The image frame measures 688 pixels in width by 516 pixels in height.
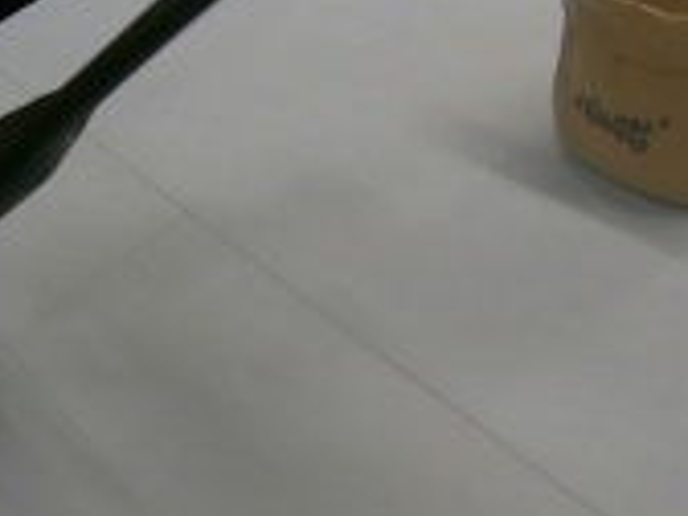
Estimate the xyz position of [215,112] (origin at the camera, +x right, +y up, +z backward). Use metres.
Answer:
(-0.062, 0.068, -0.430)

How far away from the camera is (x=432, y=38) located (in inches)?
16.88

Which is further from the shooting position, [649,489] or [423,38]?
[423,38]

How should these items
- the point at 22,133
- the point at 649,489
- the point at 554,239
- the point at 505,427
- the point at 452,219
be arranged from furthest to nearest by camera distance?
the point at 452,219, the point at 554,239, the point at 505,427, the point at 649,489, the point at 22,133

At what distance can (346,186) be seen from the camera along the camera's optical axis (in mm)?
370

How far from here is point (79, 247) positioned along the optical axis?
0.385 metres

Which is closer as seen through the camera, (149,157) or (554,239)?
(554,239)

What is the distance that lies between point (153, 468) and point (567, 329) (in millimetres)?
145

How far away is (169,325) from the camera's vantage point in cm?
33.8

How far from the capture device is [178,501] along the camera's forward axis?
0.282 m

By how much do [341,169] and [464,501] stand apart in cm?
16.6

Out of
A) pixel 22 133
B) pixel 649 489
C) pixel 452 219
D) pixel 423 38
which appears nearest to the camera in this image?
pixel 22 133

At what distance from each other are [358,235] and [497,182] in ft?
0.189

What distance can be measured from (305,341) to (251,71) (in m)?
0.180

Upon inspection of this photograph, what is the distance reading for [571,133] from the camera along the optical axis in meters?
0.329

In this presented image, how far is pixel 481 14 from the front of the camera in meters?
0.434

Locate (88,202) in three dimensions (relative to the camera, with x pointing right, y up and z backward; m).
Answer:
(-0.116, 0.024, -0.405)

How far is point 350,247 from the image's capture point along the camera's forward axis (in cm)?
34.5

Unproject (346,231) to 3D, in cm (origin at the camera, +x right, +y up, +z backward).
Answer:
(0.1, 1.0, -35.1)

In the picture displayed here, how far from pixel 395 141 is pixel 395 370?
12.1 cm

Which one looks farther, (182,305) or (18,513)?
(182,305)

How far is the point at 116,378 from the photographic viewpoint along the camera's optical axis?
0.326m
